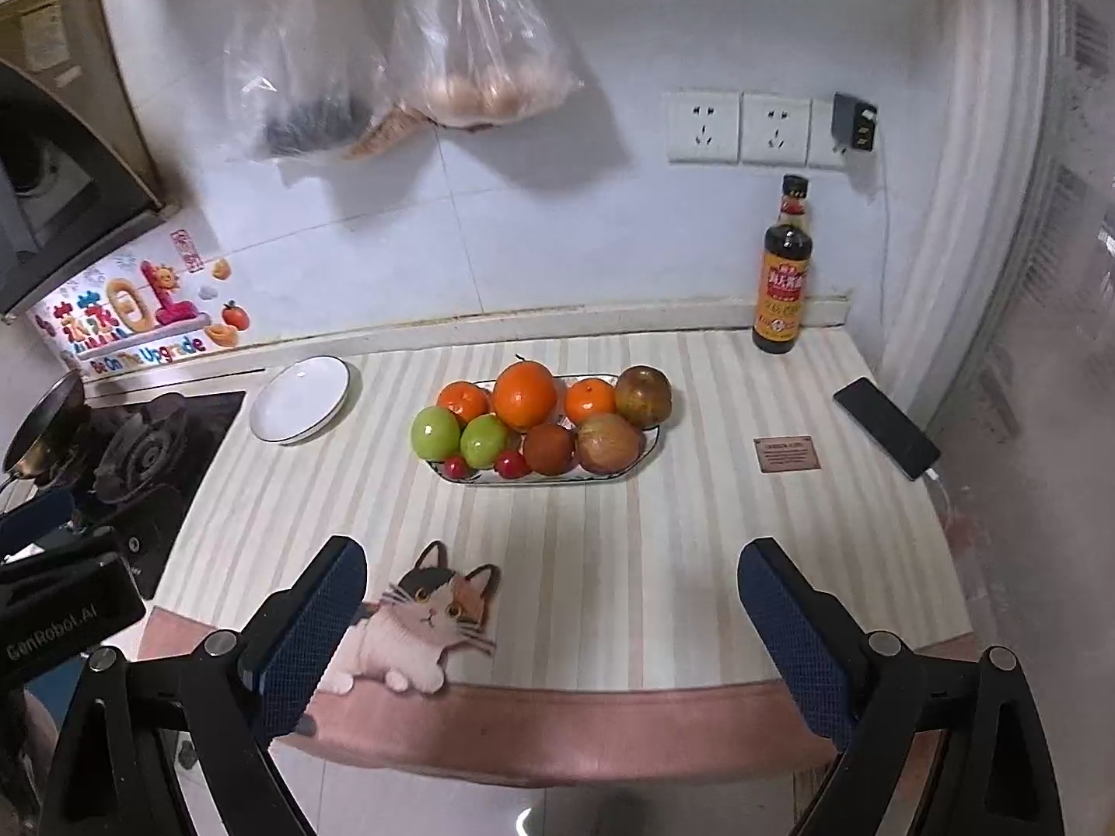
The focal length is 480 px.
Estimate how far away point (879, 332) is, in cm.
59.7
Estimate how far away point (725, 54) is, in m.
0.391
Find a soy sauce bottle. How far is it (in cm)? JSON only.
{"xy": [788, 245], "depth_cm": 50.0}
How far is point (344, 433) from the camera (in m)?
0.622
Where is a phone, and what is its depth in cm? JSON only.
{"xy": [884, 421], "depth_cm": 49.6}
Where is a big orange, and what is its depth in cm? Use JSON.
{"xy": [525, 393], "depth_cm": 52.6}
